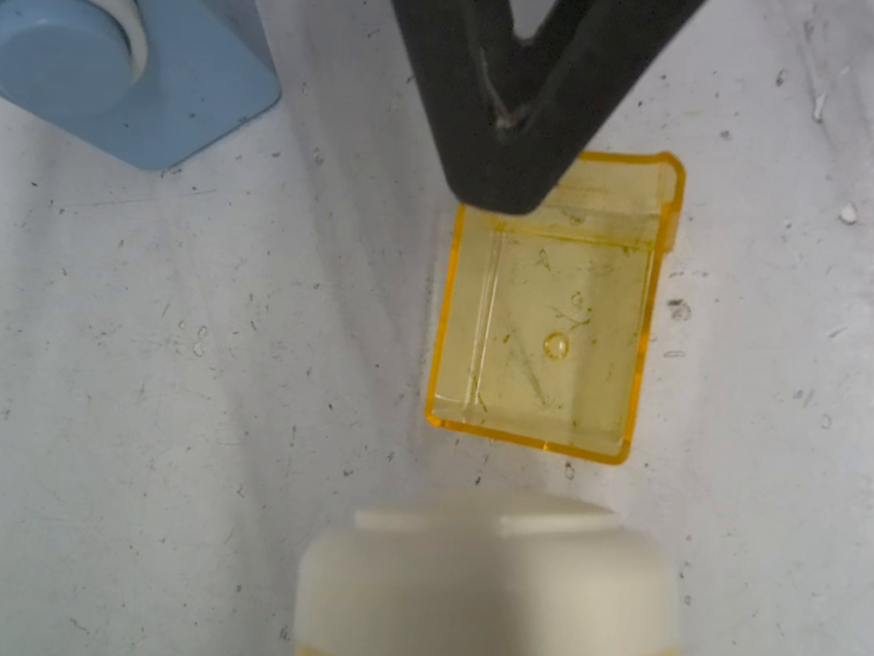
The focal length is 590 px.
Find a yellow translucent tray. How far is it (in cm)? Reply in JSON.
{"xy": [542, 337], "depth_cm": 14.7}
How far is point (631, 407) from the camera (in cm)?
14.0
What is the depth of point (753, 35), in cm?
14.3
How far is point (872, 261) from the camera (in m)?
0.131
